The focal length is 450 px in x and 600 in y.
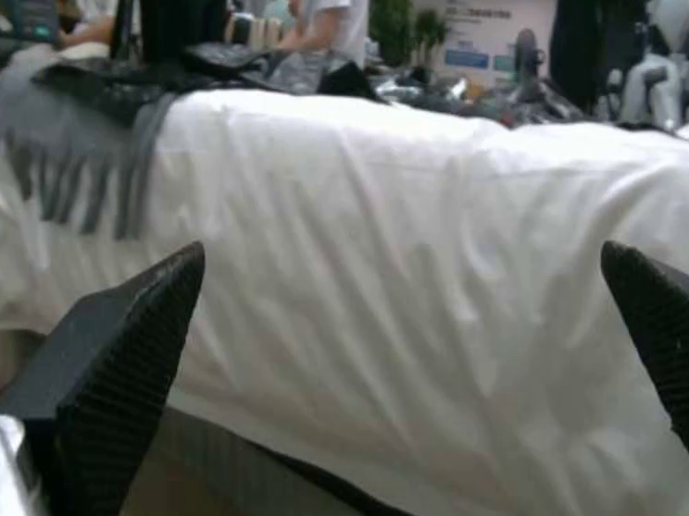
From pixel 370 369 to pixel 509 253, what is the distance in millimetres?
147

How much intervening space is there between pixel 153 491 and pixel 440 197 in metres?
0.645

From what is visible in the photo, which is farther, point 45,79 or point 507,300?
point 45,79

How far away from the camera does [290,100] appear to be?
490mm

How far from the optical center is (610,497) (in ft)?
1.081

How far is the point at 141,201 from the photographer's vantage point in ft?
1.763

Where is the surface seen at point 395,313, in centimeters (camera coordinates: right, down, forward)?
(4.7, 3.7, 40.3)

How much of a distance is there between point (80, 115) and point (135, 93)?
118 millimetres

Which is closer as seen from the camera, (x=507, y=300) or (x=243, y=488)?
(x=507, y=300)

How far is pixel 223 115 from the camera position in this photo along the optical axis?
1.637ft

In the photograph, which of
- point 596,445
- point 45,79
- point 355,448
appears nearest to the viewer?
point 596,445

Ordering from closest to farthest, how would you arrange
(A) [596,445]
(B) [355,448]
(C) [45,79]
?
1. (A) [596,445]
2. (B) [355,448]
3. (C) [45,79]

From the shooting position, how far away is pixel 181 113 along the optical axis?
0.522m

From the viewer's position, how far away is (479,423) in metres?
0.376

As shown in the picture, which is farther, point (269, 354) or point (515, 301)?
point (269, 354)

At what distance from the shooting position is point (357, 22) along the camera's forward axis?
165.9 cm

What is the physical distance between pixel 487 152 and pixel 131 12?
41.60 inches

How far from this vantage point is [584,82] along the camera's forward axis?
202.3cm

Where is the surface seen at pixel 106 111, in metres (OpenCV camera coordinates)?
(-0.301, -0.140, 0.584)

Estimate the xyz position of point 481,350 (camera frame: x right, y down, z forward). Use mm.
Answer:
(113, 57, 368)

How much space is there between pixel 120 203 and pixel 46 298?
0.862ft

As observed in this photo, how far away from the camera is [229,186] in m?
0.484

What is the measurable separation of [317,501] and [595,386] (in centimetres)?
38.3
